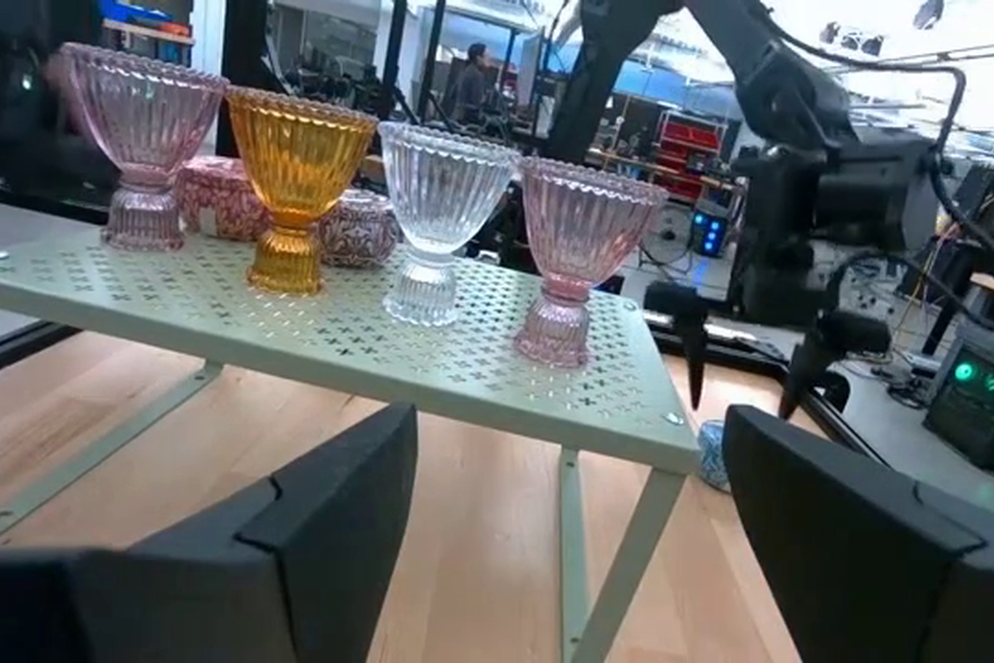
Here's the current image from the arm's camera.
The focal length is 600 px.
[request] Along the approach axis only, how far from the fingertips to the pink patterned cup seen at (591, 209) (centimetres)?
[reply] 15.5
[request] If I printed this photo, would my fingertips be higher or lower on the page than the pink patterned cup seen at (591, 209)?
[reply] lower
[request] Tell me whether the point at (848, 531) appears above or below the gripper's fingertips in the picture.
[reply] below
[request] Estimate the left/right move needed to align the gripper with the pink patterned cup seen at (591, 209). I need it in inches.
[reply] 0.7 to the right
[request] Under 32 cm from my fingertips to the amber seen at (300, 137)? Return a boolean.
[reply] true
